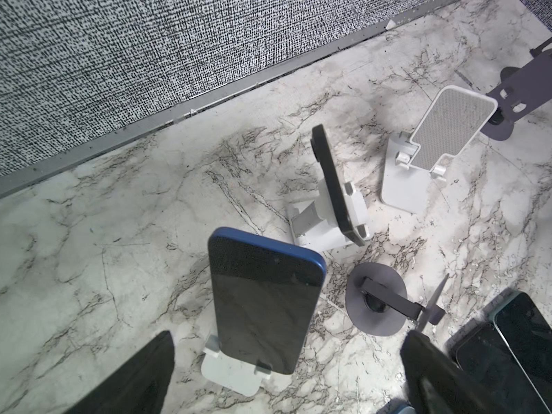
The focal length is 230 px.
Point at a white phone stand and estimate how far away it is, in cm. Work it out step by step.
Pixel: (229, 372)
Edge pixels: (203, 351), (258, 388)
Size in pixels = sqrt((258 - 203)**2 + (388 - 351)**2) = 66 px
Physical size ~ 7.0 cm
Depth = focal length * physical size / size in pixels = 230 * 7.0 / 66 = 24.4 cm
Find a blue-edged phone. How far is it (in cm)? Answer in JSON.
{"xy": [261, 304], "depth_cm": 15.5}
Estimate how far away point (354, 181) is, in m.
0.340
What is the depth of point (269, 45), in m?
0.374
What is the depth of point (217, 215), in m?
0.301
